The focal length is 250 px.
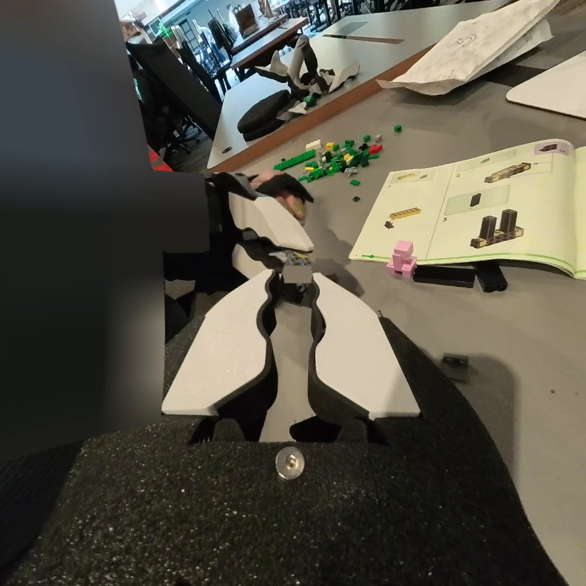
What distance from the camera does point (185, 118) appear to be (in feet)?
14.505

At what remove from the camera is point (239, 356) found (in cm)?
7.7

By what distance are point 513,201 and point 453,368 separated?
17.7 centimetres

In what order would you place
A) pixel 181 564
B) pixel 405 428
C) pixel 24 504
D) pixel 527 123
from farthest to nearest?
pixel 527 123
pixel 24 504
pixel 405 428
pixel 181 564

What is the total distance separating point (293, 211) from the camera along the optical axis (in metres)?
0.193

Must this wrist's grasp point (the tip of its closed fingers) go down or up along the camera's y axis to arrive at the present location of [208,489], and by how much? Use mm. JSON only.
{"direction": "down", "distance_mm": 46}

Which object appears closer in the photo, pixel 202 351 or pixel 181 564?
pixel 181 564

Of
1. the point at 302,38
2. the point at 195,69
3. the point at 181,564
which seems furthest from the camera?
the point at 195,69

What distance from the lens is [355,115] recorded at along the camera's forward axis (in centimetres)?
55.0

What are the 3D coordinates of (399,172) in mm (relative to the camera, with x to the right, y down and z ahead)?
(157, -178, 363)

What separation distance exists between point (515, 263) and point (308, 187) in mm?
329

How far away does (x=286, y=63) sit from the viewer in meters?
1.195

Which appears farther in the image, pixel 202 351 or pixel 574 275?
pixel 574 275

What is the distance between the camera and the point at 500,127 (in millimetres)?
331

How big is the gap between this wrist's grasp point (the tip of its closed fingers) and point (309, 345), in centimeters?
12.8

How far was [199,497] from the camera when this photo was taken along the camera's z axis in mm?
45

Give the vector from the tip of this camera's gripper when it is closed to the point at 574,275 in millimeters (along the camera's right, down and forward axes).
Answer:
(218, -4, 47)

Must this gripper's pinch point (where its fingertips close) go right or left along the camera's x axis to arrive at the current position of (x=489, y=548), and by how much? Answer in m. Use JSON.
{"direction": "right", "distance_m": 0.031}

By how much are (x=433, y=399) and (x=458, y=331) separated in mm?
170

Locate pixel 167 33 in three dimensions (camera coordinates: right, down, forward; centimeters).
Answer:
(-196.2, -406.0, 385.0)

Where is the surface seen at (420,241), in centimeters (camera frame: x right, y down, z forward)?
(14.1, -5.7, 27.2)

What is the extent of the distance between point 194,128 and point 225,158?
17.323 feet

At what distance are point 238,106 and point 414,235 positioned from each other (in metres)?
1.067

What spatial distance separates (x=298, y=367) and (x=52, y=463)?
0.219m

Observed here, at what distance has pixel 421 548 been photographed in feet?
0.130

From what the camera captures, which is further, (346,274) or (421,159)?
(421,159)

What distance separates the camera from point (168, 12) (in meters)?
4.335
